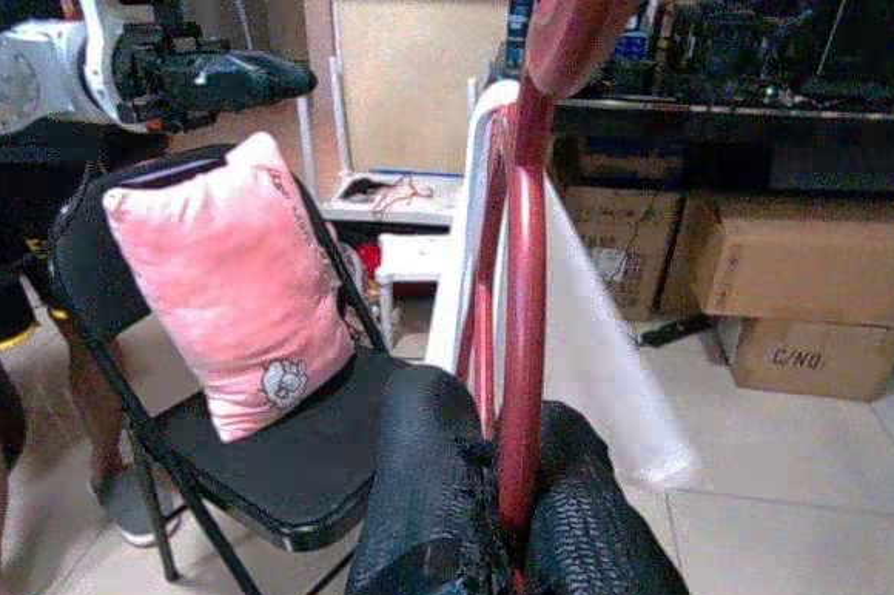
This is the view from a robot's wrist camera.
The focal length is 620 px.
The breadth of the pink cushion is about 244 mm.
